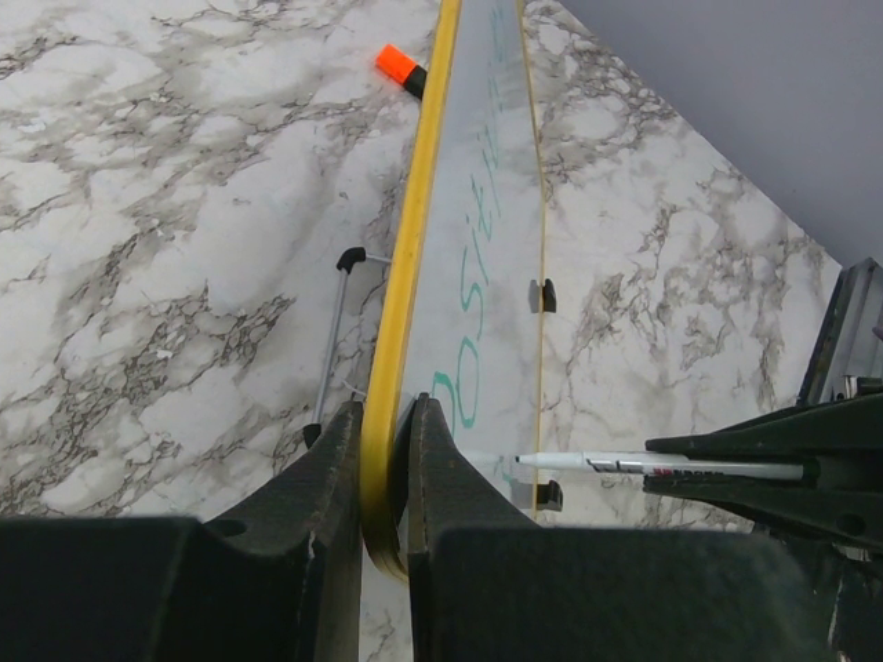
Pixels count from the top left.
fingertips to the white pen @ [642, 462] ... 164 mm
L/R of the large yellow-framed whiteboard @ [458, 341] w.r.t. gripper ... right
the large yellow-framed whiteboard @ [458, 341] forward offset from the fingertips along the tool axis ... 39 mm
